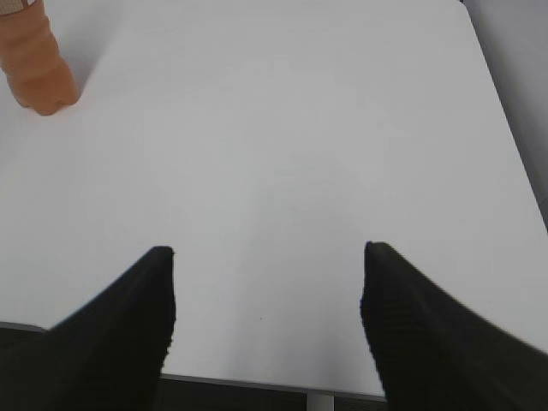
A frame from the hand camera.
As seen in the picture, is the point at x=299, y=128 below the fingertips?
No.

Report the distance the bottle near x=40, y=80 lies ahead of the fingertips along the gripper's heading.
Approx. 32.8 centimeters.

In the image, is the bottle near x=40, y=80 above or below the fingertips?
Above.

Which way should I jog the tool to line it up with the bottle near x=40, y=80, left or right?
Left.

